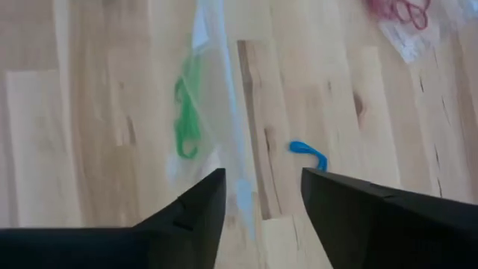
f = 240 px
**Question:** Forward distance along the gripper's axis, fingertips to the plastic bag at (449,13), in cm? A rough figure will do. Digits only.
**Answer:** 26

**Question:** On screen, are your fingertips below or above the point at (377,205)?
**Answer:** above

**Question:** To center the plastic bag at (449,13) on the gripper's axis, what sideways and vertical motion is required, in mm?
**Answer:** right 269; up 96

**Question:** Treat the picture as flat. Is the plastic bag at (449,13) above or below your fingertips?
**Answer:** above

